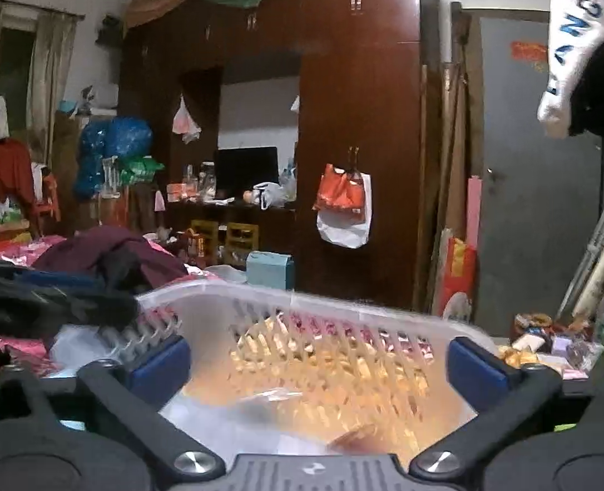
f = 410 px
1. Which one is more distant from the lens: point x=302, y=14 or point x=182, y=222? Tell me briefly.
Farther: point x=182, y=222
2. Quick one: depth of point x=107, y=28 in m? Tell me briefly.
Approximately 3.35 meters.
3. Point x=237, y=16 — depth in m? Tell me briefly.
Approximately 2.63 meters.
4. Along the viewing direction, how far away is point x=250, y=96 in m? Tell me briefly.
The camera is 3.27 meters from point x=250, y=96.
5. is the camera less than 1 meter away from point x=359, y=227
no
